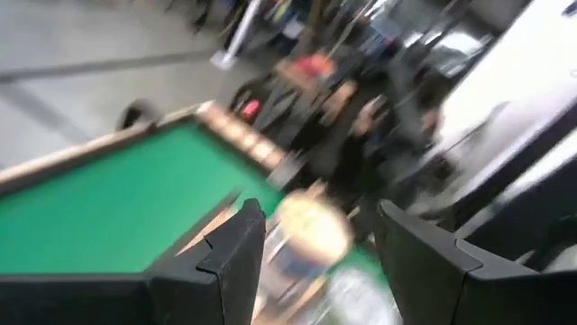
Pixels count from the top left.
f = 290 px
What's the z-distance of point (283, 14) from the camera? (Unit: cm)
430.7
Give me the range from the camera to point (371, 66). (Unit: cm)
66.2
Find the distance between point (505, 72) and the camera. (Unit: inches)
149.3
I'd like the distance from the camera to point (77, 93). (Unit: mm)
2001
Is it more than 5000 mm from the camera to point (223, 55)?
No
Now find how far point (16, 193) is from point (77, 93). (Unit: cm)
195.3
